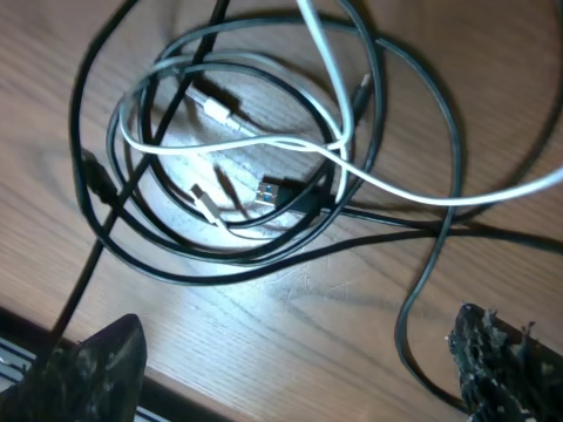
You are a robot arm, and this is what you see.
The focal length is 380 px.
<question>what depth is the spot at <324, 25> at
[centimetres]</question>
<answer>around 19 centimetres</answer>
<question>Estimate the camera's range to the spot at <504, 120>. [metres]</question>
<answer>around 0.19 metres</answer>
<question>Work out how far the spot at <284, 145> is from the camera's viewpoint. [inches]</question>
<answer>around 9 inches</answer>
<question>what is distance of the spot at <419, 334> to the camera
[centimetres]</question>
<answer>around 26 centimetres</answer>
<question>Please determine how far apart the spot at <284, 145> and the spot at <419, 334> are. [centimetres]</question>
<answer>around 16 centimetres</answer>
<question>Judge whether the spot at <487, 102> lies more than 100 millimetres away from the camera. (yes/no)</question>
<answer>yes</answer>
